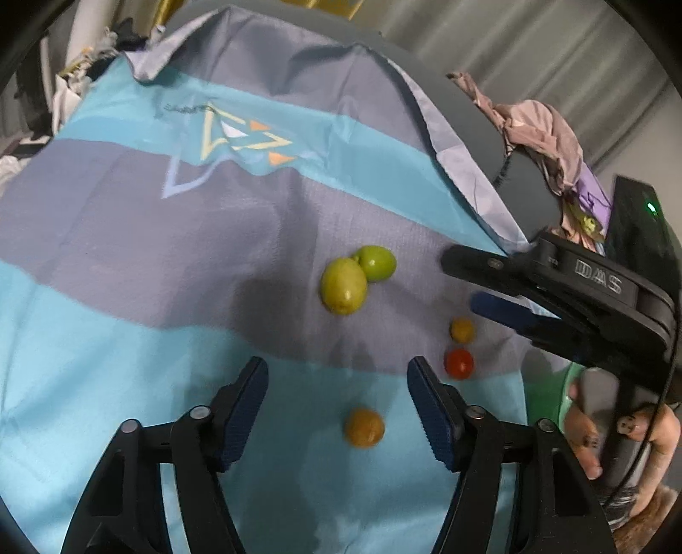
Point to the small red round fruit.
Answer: x=458, y=363
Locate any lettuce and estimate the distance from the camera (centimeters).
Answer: not found
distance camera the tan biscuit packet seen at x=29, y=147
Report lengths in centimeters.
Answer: can't see any tan biscuit packet
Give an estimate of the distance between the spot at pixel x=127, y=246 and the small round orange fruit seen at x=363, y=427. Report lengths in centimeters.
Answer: 20.9 centimetres
